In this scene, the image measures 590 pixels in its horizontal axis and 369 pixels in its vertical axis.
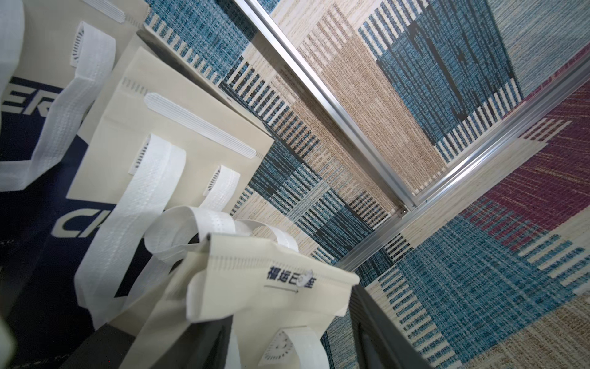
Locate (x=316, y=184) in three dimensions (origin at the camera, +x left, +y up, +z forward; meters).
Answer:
(-0.067, -0.005, 0.560)

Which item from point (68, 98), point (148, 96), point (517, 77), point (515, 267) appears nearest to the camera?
point (148, 96)

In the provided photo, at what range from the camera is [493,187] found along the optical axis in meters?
0.47

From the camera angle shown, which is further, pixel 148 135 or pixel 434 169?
pixel 434 169

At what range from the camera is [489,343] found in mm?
341

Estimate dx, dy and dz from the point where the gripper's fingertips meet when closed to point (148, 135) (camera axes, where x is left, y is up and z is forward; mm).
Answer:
(85, 77, 27)

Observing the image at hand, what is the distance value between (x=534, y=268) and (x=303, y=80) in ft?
1.69

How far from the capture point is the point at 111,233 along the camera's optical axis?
135 millimetres

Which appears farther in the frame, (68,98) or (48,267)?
(68,98)

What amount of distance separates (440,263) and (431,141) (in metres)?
0.27

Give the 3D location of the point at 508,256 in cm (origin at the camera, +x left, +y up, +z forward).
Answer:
(-40.4, -12.9, 38.5)

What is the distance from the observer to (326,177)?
21.78 inches

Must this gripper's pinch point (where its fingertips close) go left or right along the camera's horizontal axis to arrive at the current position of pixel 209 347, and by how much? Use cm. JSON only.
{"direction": "left", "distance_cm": 2.8}

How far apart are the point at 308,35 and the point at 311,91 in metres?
0.10

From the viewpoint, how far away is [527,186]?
42.6 cm

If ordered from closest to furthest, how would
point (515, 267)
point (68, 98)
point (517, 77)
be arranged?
point (68, 98) → point (515, 267) → point (517, 77)

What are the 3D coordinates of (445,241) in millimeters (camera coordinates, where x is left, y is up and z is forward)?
(-359, -128, 484)

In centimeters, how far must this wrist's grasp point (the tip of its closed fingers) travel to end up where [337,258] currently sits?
60.9

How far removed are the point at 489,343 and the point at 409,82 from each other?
1.567 ft

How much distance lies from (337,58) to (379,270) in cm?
50.8

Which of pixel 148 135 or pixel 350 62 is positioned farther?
pixel 350 62

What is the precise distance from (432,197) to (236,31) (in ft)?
1.96

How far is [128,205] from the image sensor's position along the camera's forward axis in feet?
0.42

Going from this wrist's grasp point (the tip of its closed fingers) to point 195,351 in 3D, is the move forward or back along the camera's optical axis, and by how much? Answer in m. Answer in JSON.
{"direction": "back", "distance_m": 0.033}

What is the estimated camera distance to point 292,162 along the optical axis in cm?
53.1

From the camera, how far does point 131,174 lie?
12.8cm

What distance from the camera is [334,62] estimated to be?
1.448ft
